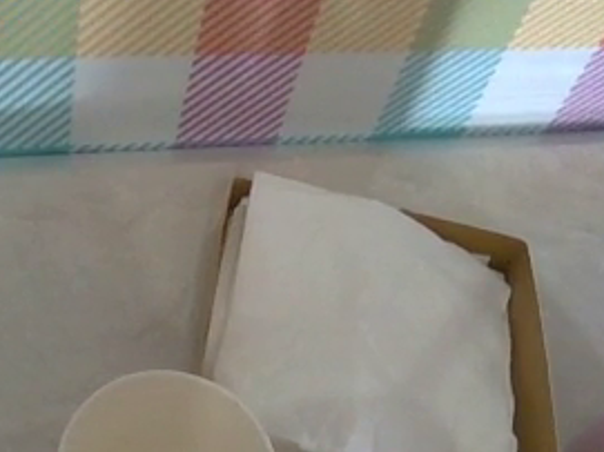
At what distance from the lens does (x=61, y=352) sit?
550 mm

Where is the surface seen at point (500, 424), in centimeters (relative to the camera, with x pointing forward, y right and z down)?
(56.6, 12.0, 12.4)

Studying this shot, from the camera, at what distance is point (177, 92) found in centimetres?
67.1

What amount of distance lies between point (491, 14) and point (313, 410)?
1.193 feet

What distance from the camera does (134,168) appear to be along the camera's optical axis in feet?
2.220

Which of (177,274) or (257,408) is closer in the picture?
(257,408)

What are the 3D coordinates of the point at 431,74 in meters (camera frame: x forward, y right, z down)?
(0.744, 0.102, -0.123)

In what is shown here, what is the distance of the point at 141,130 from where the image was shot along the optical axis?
0.688m

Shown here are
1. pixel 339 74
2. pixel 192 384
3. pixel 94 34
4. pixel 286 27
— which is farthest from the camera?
pixel 339 74

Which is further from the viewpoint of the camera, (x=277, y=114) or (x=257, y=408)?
(x=277, y=114)

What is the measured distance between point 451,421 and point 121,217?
269mm

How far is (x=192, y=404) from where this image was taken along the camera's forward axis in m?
0.368

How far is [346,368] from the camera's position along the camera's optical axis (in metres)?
0.538

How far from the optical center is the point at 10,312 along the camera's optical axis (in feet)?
1.827

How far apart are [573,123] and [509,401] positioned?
0.363m

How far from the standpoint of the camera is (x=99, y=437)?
14.24 inches

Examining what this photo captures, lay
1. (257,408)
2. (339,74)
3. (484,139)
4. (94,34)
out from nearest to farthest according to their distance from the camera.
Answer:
(257,408)
(94,34)
(339,74)
(484,139)

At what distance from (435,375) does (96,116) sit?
0.313m

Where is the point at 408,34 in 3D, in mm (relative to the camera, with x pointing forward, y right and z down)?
(702, 79, -147)

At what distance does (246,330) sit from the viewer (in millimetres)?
556

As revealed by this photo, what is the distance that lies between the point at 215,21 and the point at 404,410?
0.981 feet

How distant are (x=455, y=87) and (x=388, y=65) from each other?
0.077m
